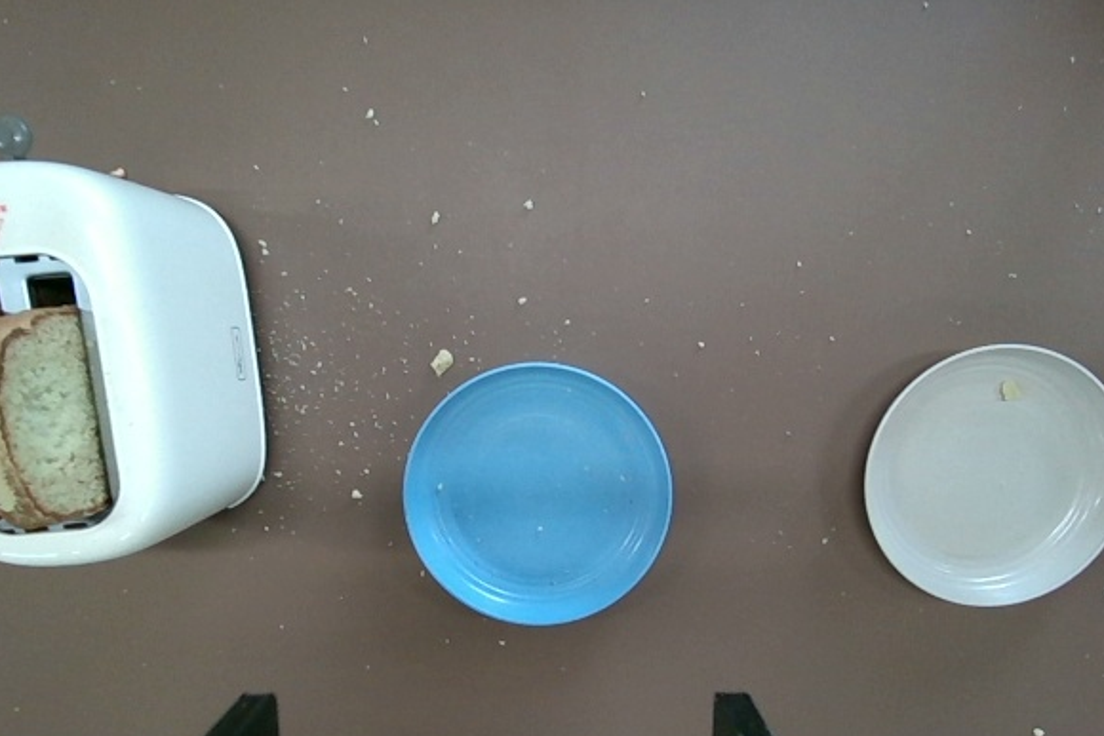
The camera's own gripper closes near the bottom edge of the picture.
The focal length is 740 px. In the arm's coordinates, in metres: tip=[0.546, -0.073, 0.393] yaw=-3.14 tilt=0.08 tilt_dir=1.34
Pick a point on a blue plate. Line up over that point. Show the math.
Blue plate: at (535, 480)
Spot straight below the gripper: (541, 425)
Error right in the picture: about -0.005 m
Error up in the picture: about -0.042 m
Picture right, in the arm's axes = (cos(yaw), sin(yaw)) = (cos(-3.14), sin(-3.14)) = (-1.000, -0.002)
Picture up, in the arm's axes = (-sin(yaw), cos(yaw)) = (0.002, -1.000)
Move = error right * picture right + error up * picture up = -0.005 * (-1.000, -0.002) + (-0.042) * (0.002, -1.000) = (0.005, 0.042) m
New position = tip + move = (0.546, -0.073) + (0.005, 0.042) = (0.551, -0.031) m
Length of the move = sqrt(0.005^2 + 0.042^2) = 0.042 m
Lined up already (within 0.02 m)? 0.042 >= 0.02, so no
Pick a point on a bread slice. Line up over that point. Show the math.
Bread slice: at (29, 421)
Spot straight below the gripper: (541, 425)
Error right in the picture: about -0.244 m
Error up in the picture: about 0.038 m
Picture right, in the arm's axes = (cos(yaw), sin(yaw)) = (cos(-3.14), sin(-3.14)) = (-1.000, -0.002)
Picture up, in the arm's axes = (-sin(yaw), cos(yaw)) = (0.002, -1.000)
Move = error right * picture right + error up * picture up = -0.244 * (-1.000, -0.002) + 0.038 * (0.002, -1.000) = (0.244, -0.038) m
New position = tip + move = (0.546, -0.073) + (0.244, -0.038) = (0.790, -0.111) m
Length of the move = sqrt(0.244^2 + (-0.038)^2) = 0.247 m
Lined up already (within 0.02 m)? 0.247 >= 0.02, so no
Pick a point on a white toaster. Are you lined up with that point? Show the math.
White toaster: at (25, 232)
Spot straight below the gripper: (541, 425)
Error right in the picture: about -0.265 m
Error up in the picture: about 0.132 m
Picture right, in the arm's axes = (cos(yaw), sin(yaw)) = (cos(-3.14), sin(-3.14)) = (-1.000, -0.002)
Picture up, in the arm's axes = (-sin(yaw), cos(yaw)) = (0.002, -1.000)
Move = error right * picture right + error up * picture up = -0.265 * (-1.000, -0.002) + 0.132 * (0.002, -1.000) = (0.265, -0.131) m
New position = tip + move = (0.546, -0.073) + (0.265, -0.131) = (0.811, -0.204) m
Length of the move = sqrt(0.265^2 + (-0.131)^2) = 0.296 m
Lined up (within 0.02 m)? 0.296 >= 0.02, so no
